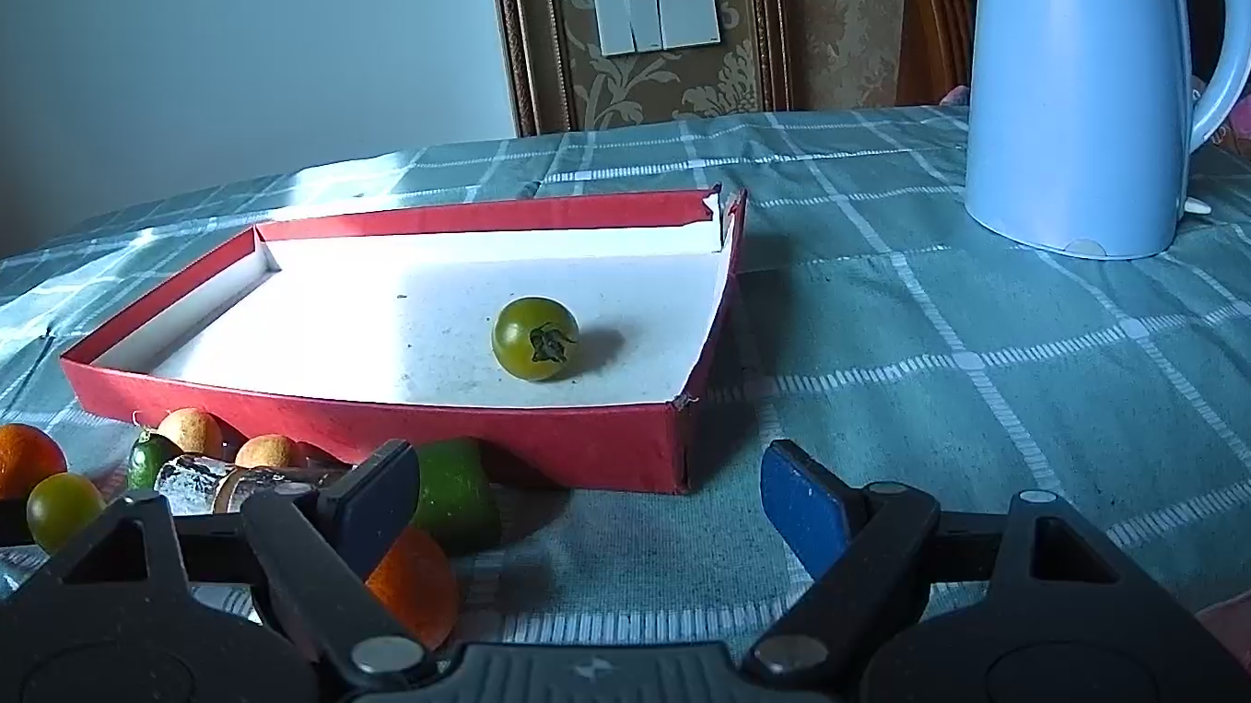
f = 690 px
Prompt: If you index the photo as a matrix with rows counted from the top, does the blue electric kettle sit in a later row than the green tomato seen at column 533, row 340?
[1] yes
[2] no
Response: 2

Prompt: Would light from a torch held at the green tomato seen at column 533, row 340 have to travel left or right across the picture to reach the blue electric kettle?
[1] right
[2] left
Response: 1

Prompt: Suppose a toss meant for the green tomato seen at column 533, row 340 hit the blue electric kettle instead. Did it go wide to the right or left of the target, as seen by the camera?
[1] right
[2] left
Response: 1

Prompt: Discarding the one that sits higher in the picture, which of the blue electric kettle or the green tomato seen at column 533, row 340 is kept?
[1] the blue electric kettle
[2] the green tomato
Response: 2

